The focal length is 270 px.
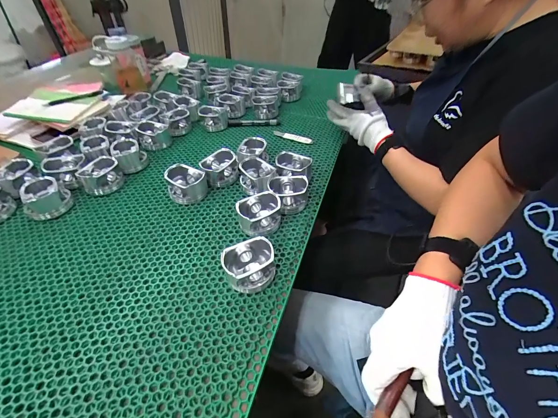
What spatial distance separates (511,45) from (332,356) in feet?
2.01

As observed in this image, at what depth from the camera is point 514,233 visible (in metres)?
0.19

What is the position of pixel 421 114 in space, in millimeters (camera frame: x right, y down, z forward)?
(321, -214, 603)

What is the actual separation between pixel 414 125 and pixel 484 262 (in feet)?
1.61

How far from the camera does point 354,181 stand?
39.47 inches

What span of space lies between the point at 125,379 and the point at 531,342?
38.7 cm

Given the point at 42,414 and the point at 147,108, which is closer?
the point at 42,414

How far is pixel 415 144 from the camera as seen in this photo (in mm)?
562

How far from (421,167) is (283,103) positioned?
46.3cm

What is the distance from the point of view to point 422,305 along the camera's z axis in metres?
0.29

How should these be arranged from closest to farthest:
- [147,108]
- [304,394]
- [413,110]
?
[413,110], [147,108], [304,394]

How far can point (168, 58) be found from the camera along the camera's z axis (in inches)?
41.74

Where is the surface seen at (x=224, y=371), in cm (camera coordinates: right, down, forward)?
(-6.6, 19.6, 32.4)

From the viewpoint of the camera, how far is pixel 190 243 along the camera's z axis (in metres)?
0.46

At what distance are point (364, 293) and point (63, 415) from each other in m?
0.68

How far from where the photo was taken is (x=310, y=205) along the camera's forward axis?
0.53 metres

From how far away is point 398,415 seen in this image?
26.5cm

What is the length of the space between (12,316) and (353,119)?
68.7cm

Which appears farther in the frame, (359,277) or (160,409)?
(359,277)

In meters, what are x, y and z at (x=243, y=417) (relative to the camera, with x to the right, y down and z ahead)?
(-0.039, 0.229, 0.293)

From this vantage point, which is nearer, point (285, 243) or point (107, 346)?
point (107, 346)

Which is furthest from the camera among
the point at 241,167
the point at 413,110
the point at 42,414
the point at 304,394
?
the point at 304,394

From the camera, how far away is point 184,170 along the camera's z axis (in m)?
0.54
